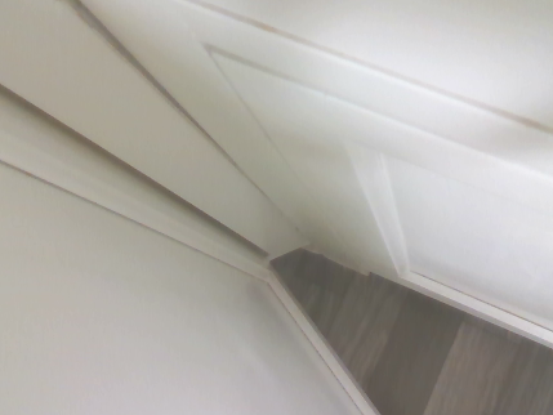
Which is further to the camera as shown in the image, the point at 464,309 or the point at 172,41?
the point at 464,309

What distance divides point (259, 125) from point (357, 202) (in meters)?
0.112

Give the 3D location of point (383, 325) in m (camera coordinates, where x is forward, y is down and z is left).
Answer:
(0.895, 0.134, -0.121)

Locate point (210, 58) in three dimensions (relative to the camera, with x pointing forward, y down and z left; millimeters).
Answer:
(293, -56, 25)

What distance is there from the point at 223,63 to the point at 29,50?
0.082m

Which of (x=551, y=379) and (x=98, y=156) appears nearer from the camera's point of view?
(x=98, y=156)

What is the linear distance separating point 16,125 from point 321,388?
41.7 cm

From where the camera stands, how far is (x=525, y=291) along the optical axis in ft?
1.800

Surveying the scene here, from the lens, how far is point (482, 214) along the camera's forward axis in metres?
0.356

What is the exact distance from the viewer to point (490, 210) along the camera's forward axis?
0.340m

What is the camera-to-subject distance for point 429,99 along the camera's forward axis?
234mm

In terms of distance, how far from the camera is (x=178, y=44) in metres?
0.295

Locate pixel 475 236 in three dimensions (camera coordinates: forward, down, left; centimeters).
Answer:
(42.0, 1.5, -10.5)

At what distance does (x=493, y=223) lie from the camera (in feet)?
1.199

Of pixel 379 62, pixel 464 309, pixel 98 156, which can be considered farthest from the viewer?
pixel 464 309

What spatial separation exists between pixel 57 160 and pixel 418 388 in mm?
604

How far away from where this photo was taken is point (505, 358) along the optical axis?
86.1 cm

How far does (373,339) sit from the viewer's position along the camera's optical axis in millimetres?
894

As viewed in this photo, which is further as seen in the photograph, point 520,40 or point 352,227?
point 352,227

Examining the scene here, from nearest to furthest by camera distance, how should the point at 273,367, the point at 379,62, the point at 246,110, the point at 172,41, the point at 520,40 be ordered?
1. the point at 520,40
2. the point at 379,62
3. the point at 172,41
4. the point at 246,110
5. the point at 273,367

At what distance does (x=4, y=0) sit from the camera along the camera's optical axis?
0.276 metres

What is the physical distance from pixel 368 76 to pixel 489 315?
0.552 metres

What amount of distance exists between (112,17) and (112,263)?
14.0cm
